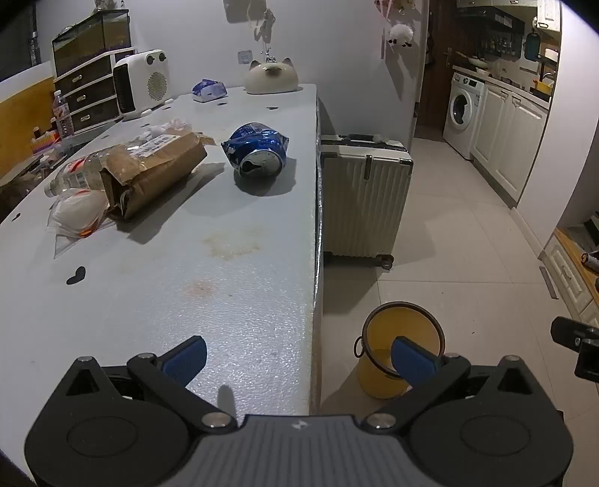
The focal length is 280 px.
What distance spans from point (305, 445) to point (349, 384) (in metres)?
0.92

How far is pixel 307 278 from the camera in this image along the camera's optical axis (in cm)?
22.5

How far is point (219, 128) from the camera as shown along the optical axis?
515 mm

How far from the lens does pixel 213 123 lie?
1.799 ft

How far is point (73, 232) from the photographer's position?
27.3 cm

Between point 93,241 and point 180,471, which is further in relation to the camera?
point 93,241

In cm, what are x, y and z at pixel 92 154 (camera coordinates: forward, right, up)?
(33.0, -33.3, 19.3)

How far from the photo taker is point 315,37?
744mm

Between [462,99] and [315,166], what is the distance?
2743 millimetres

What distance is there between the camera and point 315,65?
0.83m

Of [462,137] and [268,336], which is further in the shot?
[462,137]

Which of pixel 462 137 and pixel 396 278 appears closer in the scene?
pixel 396 278

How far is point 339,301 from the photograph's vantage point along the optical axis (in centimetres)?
113.2

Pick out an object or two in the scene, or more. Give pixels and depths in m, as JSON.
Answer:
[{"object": "grey counter", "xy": [157, 299], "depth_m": 0.211}]

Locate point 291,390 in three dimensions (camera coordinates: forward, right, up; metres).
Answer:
(0.162, -0.004, -0.071)

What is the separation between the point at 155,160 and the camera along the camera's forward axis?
275 millimetres

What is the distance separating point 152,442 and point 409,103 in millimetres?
1207

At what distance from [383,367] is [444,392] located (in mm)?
658
